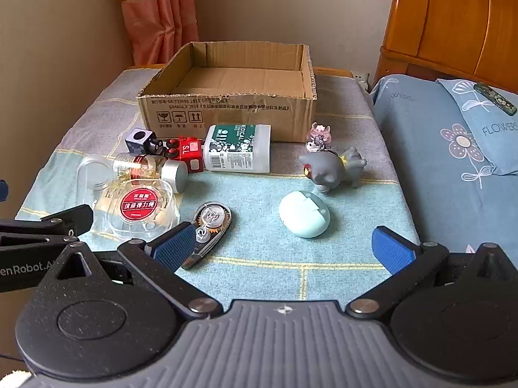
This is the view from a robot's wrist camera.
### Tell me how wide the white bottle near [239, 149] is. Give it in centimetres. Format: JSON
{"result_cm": 8.4}

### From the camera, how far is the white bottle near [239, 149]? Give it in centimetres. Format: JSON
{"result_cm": 33.0}

